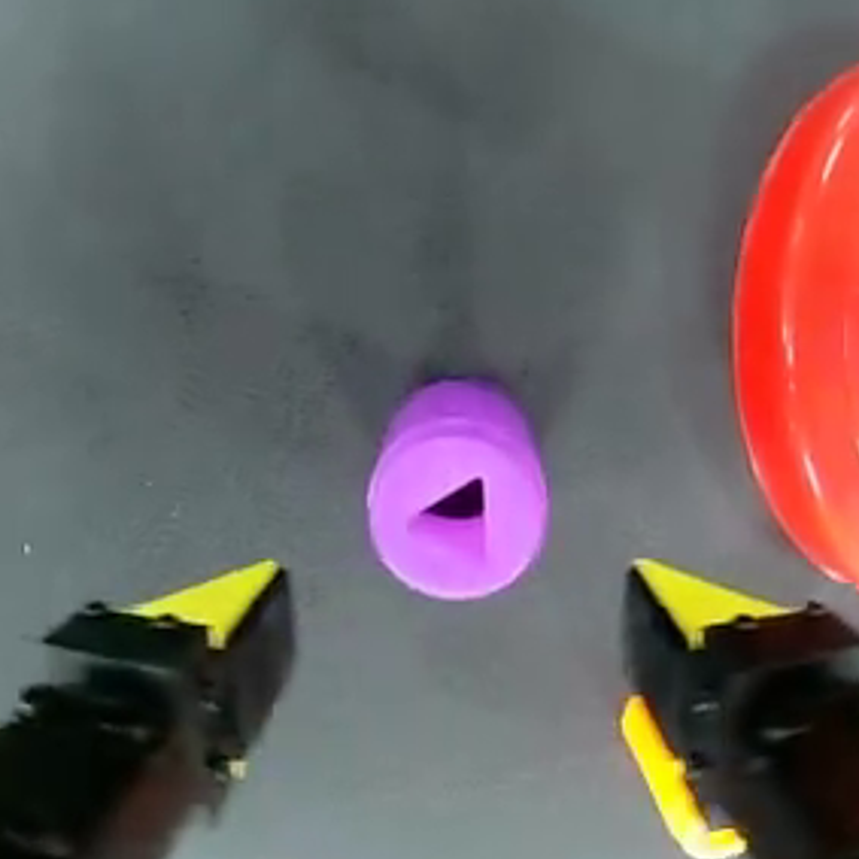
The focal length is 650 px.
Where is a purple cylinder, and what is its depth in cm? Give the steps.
Pixel: (459, 493)
Edge pixels: (368, 491), (547, 491)
Size in pixels = 547 - 368 = 179 px
Physical size ≈ 2.9 cm
Distance from the camera = focal length * physical size / size in pixels = 650 * 2.9 / 179 = 10.5 cm
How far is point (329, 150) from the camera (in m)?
0.15
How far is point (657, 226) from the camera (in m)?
0.15
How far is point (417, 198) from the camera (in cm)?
14.9
